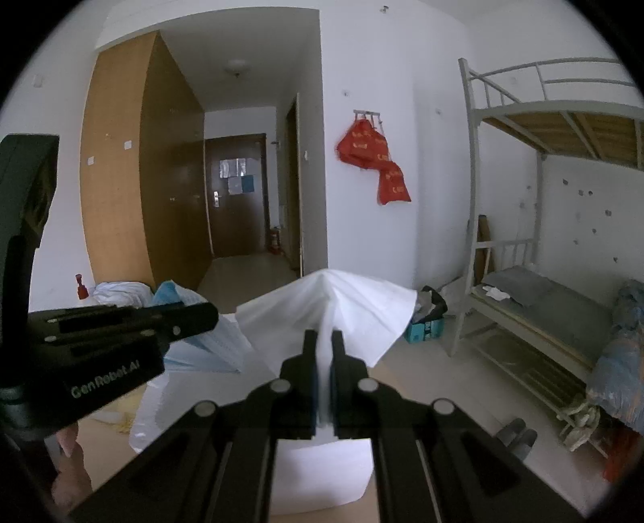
Q: So how far away from us is the point at (432, 237) in this picture?
A: 187 centimeters
Q: Kindly provide the distance between the white tissue sheet @ (342, 310) and the point @ (201, 346).
A: 10 centimeters
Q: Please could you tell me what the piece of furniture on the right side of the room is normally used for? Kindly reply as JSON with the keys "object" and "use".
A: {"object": "bunk bed", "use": "sleeping, with one bed stacked above another to save space"}
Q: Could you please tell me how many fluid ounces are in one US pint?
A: 16 US fluid ounces
Q: Tell me the distance from the viewpoint to the point @ (201, 346).
A: 15 centimeters
Q: The point at (246, 146) closer than the white tissue sheet @ (342, 310)?
A: No
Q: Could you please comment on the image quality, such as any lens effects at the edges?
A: The picture is fairly clear and evenly lit, with wide-angle distortion and dark, rounded corners.
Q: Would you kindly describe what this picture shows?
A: A black two-fingered gripper holds a piece of white, sheet-like material in a white-walled room with a metal bunk bed, a tall wooden cabinet and a dark door down a short hallway.
